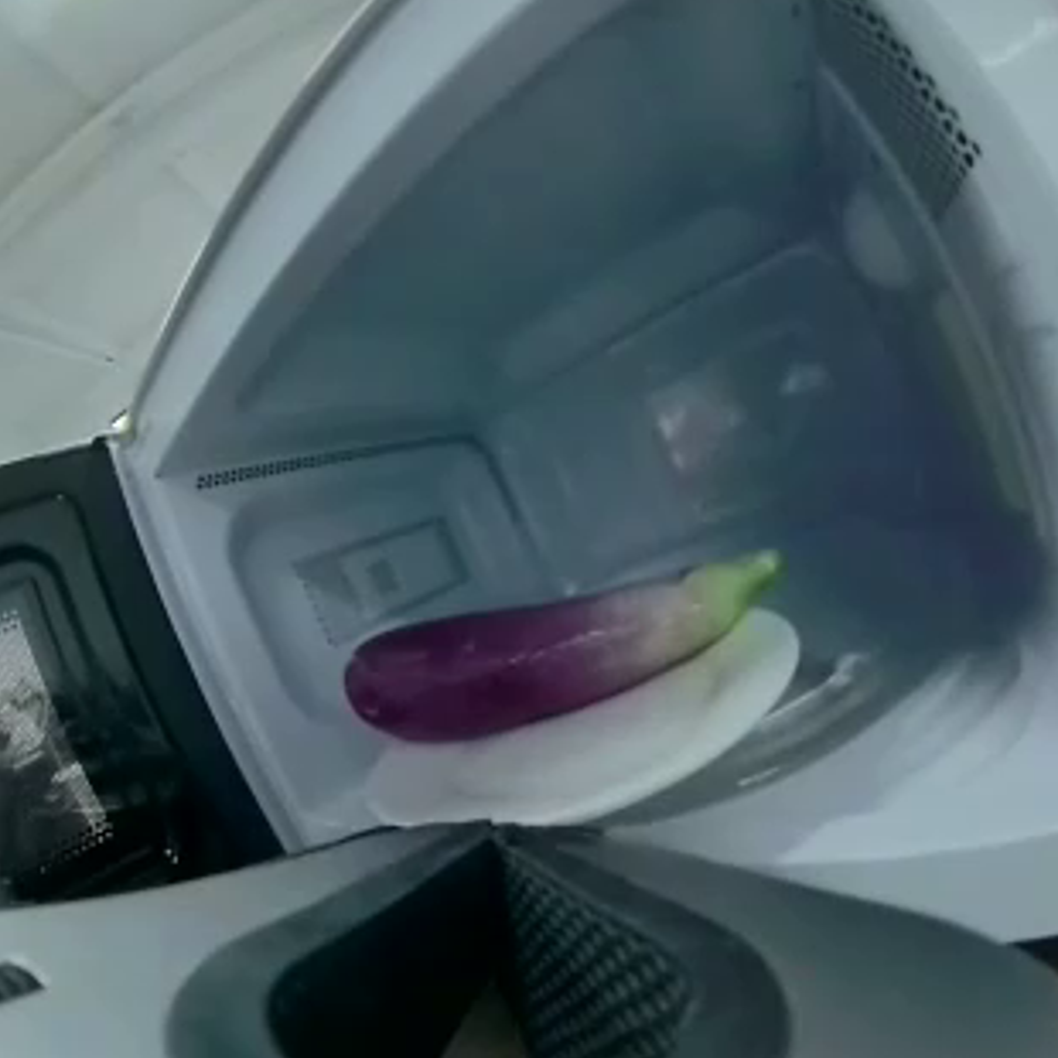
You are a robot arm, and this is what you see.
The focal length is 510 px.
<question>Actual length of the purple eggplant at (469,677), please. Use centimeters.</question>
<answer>Looks like 13.8 cm.</answer>
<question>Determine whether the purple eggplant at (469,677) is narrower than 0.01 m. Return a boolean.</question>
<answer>False</answer>
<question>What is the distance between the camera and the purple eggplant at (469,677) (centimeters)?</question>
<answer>16.4 cm or so.</answer>
